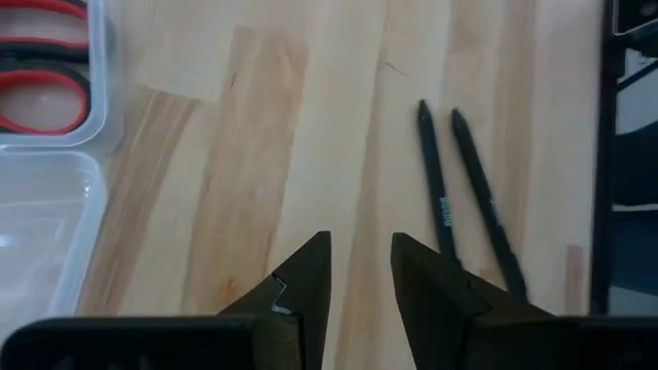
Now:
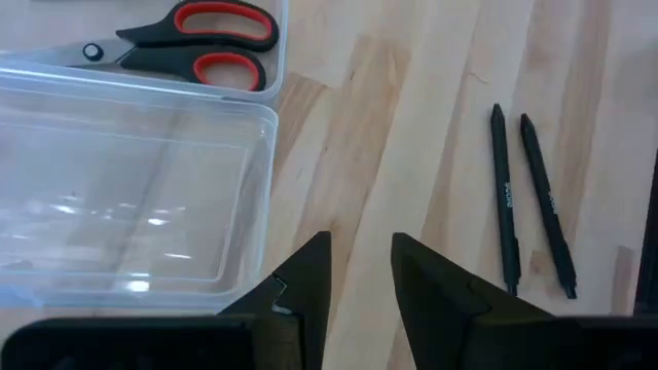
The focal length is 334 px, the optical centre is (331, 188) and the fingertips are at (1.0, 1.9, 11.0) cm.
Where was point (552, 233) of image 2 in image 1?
[498, 247]
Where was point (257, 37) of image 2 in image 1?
[76, 43]
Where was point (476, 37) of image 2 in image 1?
[389, 18]
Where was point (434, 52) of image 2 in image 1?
[338, 42]
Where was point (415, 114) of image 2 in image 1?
[323, 123]
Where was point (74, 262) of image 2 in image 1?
out of view
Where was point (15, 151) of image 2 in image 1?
out of view
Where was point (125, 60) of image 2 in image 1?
out of view
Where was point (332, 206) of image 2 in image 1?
[225, 264]
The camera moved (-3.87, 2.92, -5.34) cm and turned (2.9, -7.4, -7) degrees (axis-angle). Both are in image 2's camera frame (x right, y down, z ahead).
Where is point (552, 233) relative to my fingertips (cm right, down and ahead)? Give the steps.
Match in image 1: (498, 247)
Lens distortion: small
Without the rotation = (498, 247) rotated by (-2.9, 7.4, 7) degrees = (548, 294)
Parallax in y = 294 - 233 = 61 px
Pixels from centre = 294 - 188 = 106 px
Depth = (focal length * move down - pixels from centre * move ahead) / parallax = (334 * 2.92 - 106 * (-5.34)) / 61 = (975.28 - (-566.04)) / 61 = 1541.32 / 61 = 25.3 cm
Right of the camera: about 17.0 cm
Down from the camera: about 3.5 cm
Offset = (right, down, depth) - fingertips = (17.0, 3.5, 25.3) - (1.0, 1.9, 11.0) = (16.0, 1.6, 14.3) cm
Between the fingers? no
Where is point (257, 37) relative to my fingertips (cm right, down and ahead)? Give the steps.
Match in image 1: (76, 43)
Lens distortion: small
Without the rotation = (76, 43) rotated by (-2.9, 7.4, 7) degrees = (159, 49)
Parallax in x = 159 - 257 = -98 px
Pixels from centre = 159 - 331 = -172 px
Depth = (focal length * move right - pixels from centre * move ahead) / parallax = (334 * (-3.87) - (-172) * (-5.34)) / (-98) = (-1292.58 - 918.48) / (-98) = -2211.06 / (-98) = 22.6 cm
Right of the camera = (x - centre x) * depth / focal length = (257 - 331) * 22.6 / 334 = -5.0 cm
Down from the camera = (y - centre y) * depth / focal length = (37 - 188) * 22.6 / 334 = -10.2 cm
Offset = (right, down, depth) - fingertips = (-5.0, -10.2, 22.6) - (1.0, 1.9, 11.0) = (-6.0, -12.1, 11.6) cm
Between the fingers? no
